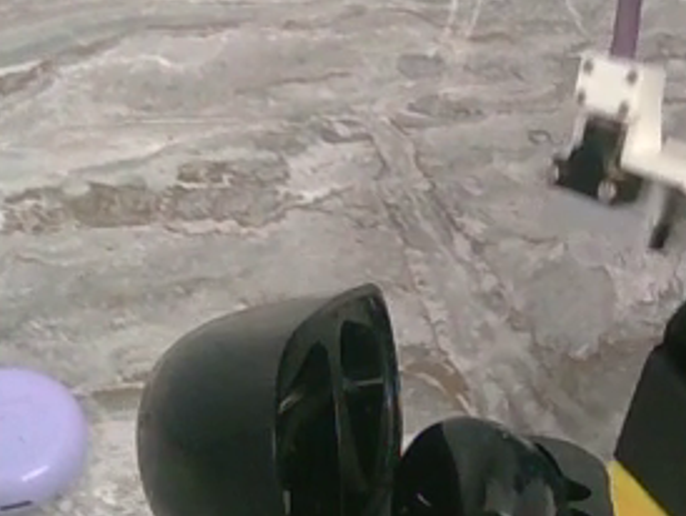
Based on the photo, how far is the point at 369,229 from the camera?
0.431 meters

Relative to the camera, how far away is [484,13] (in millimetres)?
588

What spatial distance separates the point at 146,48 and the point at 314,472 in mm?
450

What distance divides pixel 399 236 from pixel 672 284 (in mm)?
129

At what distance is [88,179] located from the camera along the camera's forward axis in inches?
16.69

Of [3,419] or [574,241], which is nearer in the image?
[3,419]

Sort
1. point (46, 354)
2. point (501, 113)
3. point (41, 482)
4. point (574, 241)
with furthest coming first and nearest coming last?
point (501, 113), point (574, 241), point (46, 354), point (41, 482)

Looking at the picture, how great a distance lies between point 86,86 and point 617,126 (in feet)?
0.913

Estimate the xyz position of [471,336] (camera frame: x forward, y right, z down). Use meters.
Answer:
(0.396, 0.053, 0.032)

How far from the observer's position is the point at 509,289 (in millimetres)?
420

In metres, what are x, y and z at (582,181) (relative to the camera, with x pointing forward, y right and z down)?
(0.280, 0.069, -0.022)

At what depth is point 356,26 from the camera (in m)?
0.550

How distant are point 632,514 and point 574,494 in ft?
0.703

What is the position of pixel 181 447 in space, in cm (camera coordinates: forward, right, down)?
(6.9, -1.1, 1.3)

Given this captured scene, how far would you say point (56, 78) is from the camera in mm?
470

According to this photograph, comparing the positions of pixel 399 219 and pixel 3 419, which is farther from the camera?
pixel 399 219

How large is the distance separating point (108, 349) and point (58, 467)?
63mm

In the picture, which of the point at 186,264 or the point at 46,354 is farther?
the point at 186,264

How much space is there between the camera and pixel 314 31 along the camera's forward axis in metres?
0.539

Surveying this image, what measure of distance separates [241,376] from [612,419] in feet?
1.090

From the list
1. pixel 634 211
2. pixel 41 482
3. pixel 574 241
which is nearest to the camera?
pixel 634 211

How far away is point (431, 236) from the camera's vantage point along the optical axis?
17.14 inches

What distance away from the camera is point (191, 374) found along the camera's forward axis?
0.235 feet
